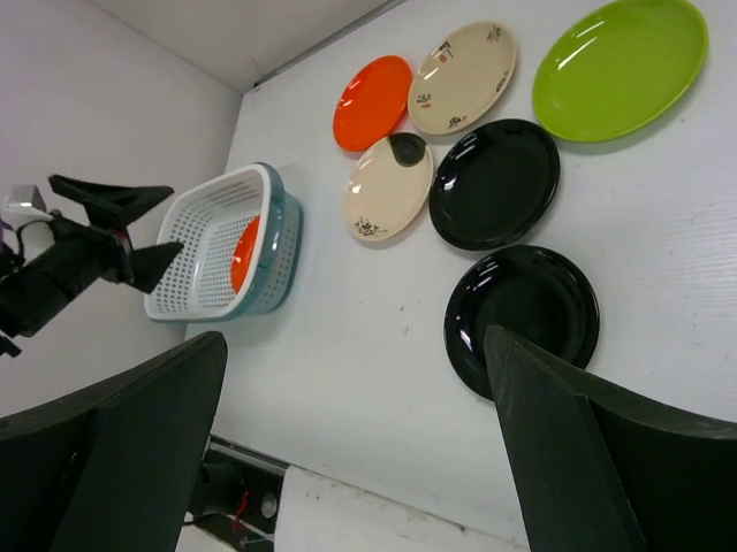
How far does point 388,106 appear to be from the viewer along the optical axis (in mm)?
638

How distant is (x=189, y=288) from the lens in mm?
879

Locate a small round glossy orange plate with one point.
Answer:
(244, 255)

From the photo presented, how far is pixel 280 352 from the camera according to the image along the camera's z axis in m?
0.66

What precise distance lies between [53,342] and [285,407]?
1.418 ft

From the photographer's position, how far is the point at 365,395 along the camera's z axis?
21.00 inches

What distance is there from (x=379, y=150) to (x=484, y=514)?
45.6 cm

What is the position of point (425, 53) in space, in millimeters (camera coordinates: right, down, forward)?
(76, -314, 627)

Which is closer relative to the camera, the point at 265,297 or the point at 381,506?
the point at 381,506

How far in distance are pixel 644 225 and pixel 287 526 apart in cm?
51.2

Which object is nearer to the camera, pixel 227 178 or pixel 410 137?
pixel 410 137

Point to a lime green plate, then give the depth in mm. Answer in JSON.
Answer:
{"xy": [623, 68], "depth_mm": 425}

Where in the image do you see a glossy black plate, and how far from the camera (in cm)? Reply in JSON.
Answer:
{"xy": [495, 182], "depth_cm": 48.5}

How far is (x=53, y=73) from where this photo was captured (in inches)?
30.66

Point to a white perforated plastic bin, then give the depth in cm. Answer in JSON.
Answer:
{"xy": [207, 247], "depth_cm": 89.6}

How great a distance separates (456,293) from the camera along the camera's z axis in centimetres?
47.1

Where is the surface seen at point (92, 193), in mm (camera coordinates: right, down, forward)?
(-296, -91, 480)

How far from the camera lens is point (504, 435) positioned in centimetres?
13.0

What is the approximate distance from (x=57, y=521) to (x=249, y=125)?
95.5 cm

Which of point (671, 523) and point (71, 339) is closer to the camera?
point (671, 523)

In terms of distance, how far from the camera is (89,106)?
81.7cm
